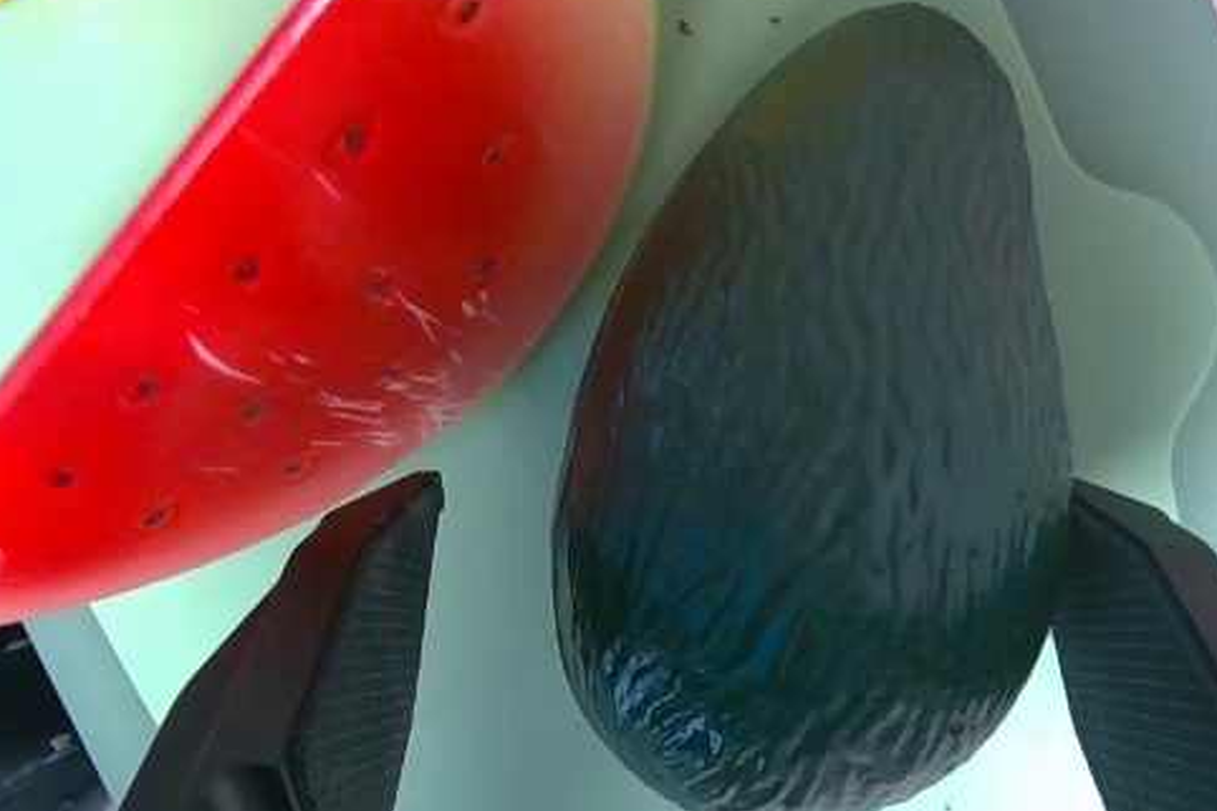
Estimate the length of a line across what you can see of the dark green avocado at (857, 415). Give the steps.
Real size ≈ 5.0 cm
Edge pixels: (574, 415), (1066, 415)
Size in the image = 1066 - 574 = 492 px
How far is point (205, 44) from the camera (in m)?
0.15
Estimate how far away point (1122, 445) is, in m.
0.12
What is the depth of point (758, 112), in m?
0.10
